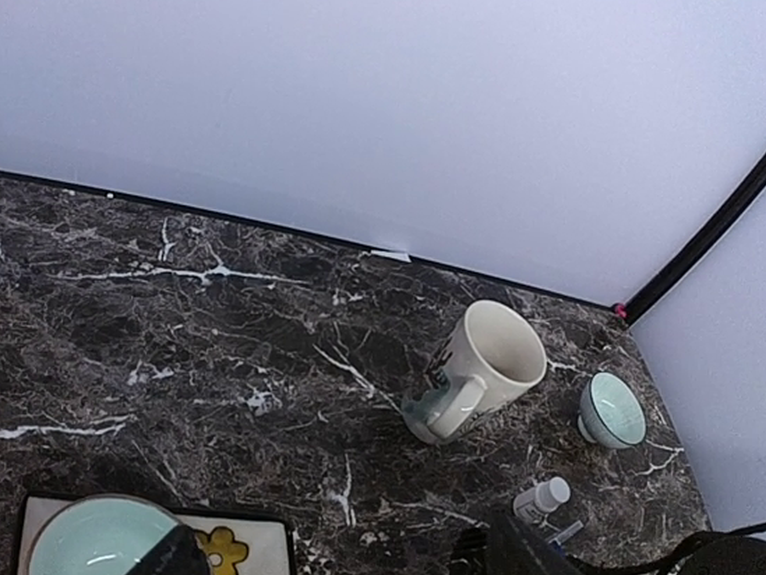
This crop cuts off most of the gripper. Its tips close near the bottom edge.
**On which side, left or right, of the fingers is the flowered tray @ (249, 549)?**
left

**how far till the fingertips are even with the flowered tray @ (249, 549)
I need it in mm. Just the number.**
156

**To aim at the flowered tray @ (249, 549), must I shift up or down in what my camera sees?**
down

